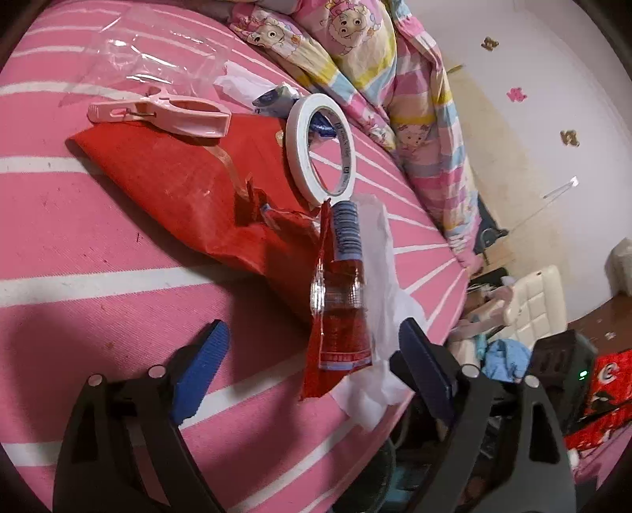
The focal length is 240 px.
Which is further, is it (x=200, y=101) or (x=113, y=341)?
(x=200, y=101)

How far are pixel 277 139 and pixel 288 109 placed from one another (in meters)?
0.042

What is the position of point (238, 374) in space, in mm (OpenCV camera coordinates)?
(-39, 61, 112)

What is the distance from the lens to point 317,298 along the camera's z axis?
0.090 m

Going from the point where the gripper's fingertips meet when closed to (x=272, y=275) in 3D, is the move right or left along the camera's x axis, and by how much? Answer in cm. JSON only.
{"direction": "left", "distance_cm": 2.0}

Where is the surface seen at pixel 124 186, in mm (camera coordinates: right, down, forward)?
(-88, -33, 84)

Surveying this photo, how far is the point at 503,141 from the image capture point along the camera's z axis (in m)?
1.198

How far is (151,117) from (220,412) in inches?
6.13

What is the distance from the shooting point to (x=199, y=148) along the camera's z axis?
4.15 inches

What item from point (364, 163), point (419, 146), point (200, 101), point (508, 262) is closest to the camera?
point (200, 101)

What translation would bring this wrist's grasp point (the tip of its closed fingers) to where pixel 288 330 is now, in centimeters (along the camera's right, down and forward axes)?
(-1.6, 1.2, 1.9)

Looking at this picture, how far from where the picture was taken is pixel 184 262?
0.114 meters

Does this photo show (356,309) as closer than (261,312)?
Yes

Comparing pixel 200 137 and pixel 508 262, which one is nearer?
pixel 200 137

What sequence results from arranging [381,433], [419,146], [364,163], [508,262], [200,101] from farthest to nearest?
[508,262], [419,146], [364,163], [381,433], [200,101]

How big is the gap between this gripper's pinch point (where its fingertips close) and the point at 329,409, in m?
0.074

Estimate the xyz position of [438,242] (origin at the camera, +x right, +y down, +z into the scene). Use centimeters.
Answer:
(41.8, -4.8, 74.3)

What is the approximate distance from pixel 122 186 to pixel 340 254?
0.106m

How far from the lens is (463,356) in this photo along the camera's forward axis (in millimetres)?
611

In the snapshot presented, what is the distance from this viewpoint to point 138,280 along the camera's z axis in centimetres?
9.1

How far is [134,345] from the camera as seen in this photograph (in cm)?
7.8

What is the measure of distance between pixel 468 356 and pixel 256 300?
785 millimetres

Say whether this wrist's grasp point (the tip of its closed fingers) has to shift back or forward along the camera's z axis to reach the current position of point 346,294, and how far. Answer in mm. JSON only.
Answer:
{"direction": "back", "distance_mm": 40}

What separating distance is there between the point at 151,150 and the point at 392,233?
37.0 centimetres

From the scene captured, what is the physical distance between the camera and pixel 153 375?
66 mm

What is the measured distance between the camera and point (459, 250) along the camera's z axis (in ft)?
3.156

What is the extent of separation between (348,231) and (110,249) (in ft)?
0.357
